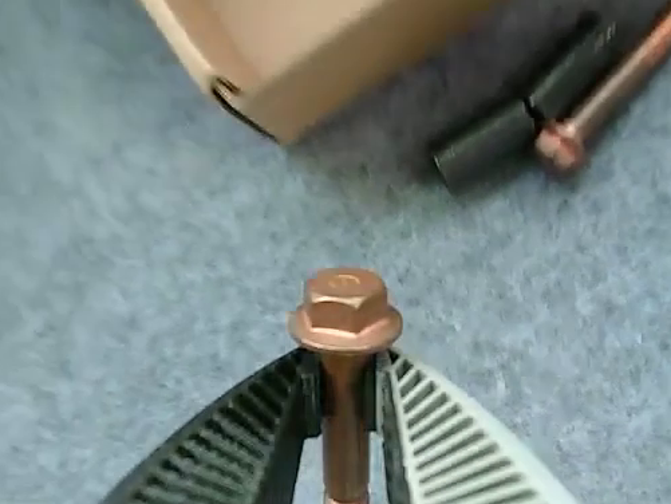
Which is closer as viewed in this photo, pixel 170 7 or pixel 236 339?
pixel 170 7

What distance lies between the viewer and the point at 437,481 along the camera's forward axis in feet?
0.29

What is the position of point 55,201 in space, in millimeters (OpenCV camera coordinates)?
(-111, -20, 246)

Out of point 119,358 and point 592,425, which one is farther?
point 119,358

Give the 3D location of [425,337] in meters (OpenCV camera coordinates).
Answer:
(0.032, 0.030, 0.212)

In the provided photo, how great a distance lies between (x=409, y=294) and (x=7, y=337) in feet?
0.54

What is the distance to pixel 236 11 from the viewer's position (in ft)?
0.73

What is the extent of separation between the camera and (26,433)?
0.25 m

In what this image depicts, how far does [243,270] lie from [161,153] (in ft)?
0.18

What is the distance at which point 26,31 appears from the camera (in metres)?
0.25

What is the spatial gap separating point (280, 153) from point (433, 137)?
0.06 m

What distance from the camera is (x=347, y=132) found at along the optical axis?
219 mm

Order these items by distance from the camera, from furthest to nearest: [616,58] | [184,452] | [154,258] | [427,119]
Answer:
[154,258], [427,119], [616,58], [184,452]

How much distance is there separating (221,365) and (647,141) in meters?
0.17

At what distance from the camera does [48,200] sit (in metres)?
0.25

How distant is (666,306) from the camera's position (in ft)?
0.64

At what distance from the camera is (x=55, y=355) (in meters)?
0.24

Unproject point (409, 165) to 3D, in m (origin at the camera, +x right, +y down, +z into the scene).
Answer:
(0.026, -0.031, 0.215)

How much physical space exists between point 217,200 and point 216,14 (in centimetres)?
6.7

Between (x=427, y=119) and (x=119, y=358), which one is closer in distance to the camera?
(x=427, y=119)

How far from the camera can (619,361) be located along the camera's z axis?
19.8 centimetres

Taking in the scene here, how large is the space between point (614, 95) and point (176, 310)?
17.0cm

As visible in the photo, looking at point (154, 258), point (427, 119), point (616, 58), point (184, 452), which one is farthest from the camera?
point (154, 258)
